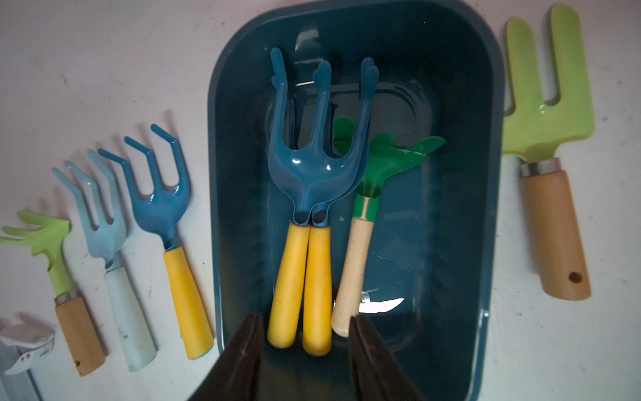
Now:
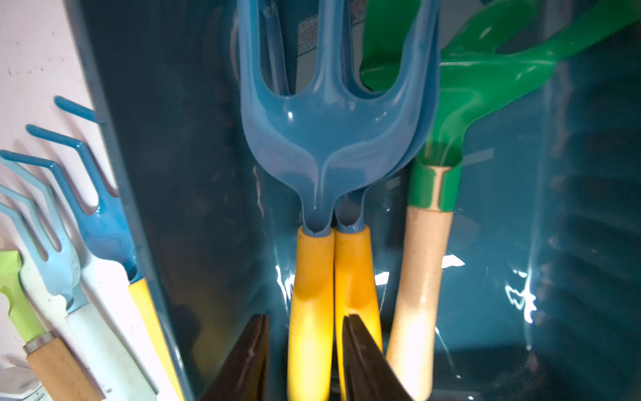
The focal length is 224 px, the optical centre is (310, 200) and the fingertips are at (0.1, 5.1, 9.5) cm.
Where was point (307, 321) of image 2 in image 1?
[288, 279]
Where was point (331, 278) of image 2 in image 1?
[305, 254]
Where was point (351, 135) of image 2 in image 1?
[324, 174]
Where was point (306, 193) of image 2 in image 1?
[297, 202]
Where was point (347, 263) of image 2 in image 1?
[315, 245]
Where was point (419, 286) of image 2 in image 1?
[353, 262]
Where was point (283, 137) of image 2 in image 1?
[288, 170]
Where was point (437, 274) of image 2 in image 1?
[363, 256]
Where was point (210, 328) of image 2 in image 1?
[226, 281]
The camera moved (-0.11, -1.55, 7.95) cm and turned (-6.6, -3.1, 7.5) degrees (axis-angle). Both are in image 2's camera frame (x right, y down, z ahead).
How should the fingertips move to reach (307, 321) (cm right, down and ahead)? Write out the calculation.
Same point in image 1: (288, 279)
Lens distortion: small
Corrected for the turn = (288, 279) rotated by (6.6, 3.1, -7.5) degrees = (309, 252)
Parallax in y = 252 - 321 = -69 px
Pixels from centre = 252 - 200 = 52 px
Depth = (focal length * move down - pixels from centre * move ahead) / parallax = (224 * (-1.55) - 52 * 7.95) / (-69) = (-347.2 - 413.4) / (-69) = -760.6 / (-69) = 11.0 cm
Right of the camera: about -0.1 cm
Down from the camera: about 5.6 cm
Offset = (right, down, depth) - fingertips = (-0.1, 5.6, 11.0) - (0.1, 5.1, 9.5) = (-0.2, 0.5, 1.5) cm
Between the fingers? maybe
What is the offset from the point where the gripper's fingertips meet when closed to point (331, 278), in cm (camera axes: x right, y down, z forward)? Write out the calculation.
Same point in image 1: (305, 254)
Lens distortion: small
Corrected for the turn = (305, 254) rotated by (6.6, 3.1, -7.5) degrees = (322, 227)
Parallax in y = 227 - 278 = -51 px
Pixels from centre = 227 - 200 = 27 px
Depth = (focal length * move down - pixels from centre * move ahead) / parallax = (224 * (-1.55) - 27 * 7.95) / (-51) = (-347.2 - 214.65) / (-51) = -561.85 / (-51) = 11.0 cm
Right of the camera: about 1.0 cm
Down from the camera: about 3.6 cm
Offset = (right, down, depth) - fingertips = (1.0, 3.6, 11.0) - (0.1, 5.1, 9.5) = (0.9, -1.5, 1.5) cm
Between the fingers? no
